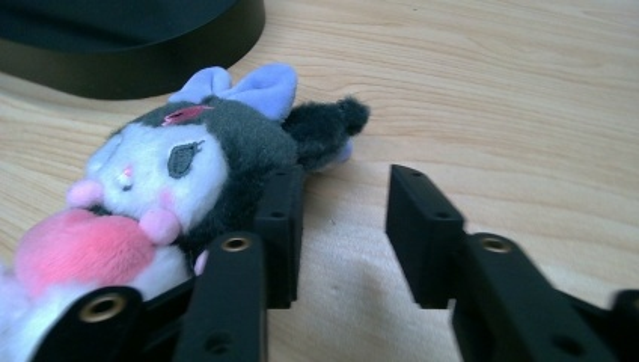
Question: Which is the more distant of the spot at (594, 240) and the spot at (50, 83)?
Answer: The spot at (50, 83)

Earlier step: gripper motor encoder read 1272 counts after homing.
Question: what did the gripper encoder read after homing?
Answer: 1272 counts

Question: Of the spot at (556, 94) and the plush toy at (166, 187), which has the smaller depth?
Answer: The plush toy at (166, 187)

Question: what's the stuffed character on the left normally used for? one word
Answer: play

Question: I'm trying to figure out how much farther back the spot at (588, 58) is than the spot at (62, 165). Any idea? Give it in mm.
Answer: 43mm

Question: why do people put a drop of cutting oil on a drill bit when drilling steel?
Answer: It cuts friction and heat so the bit stays sharp longer.

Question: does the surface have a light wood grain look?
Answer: Yes, it has a pale wood grain pattern.

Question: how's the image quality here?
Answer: a bit soft and grainy

